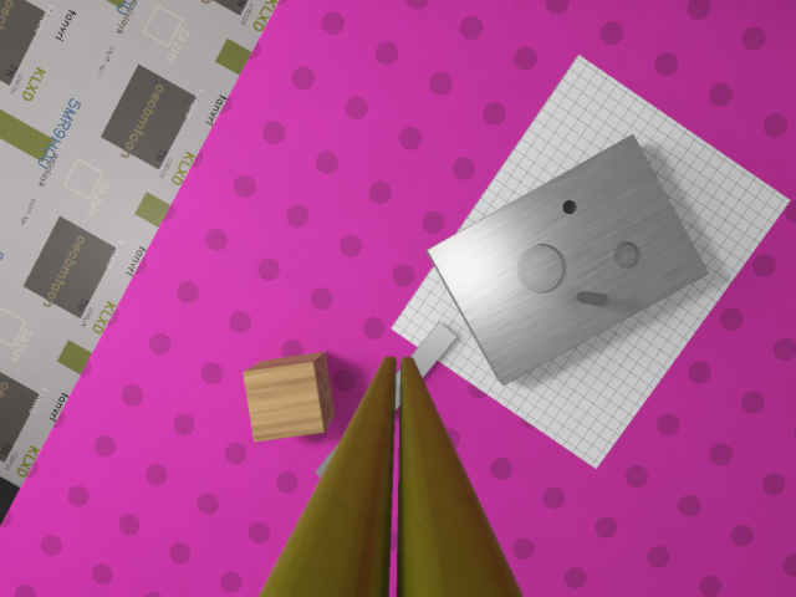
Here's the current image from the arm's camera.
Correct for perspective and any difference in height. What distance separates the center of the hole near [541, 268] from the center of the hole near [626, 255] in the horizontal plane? around 63 mm
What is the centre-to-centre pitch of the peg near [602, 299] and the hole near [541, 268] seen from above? around 37 mm
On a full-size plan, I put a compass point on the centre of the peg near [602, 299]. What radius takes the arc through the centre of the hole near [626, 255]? around 45 mm
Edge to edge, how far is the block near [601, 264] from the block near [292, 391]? around 112 mm
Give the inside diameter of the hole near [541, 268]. around 37 mm
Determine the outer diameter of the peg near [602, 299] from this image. around 9 mm
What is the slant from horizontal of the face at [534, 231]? around 0 degrees
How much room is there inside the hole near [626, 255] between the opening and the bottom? around 9 mm
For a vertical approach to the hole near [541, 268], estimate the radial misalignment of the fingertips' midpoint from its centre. around 105 mm
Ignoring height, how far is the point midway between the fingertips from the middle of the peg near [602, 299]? around 131 mm
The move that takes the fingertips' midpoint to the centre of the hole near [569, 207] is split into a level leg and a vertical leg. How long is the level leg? around 142 mm
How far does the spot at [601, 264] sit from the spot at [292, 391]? around 245 mm
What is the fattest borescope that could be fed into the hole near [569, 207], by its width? around 10 mm
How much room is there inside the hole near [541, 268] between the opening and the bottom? around 11 mm
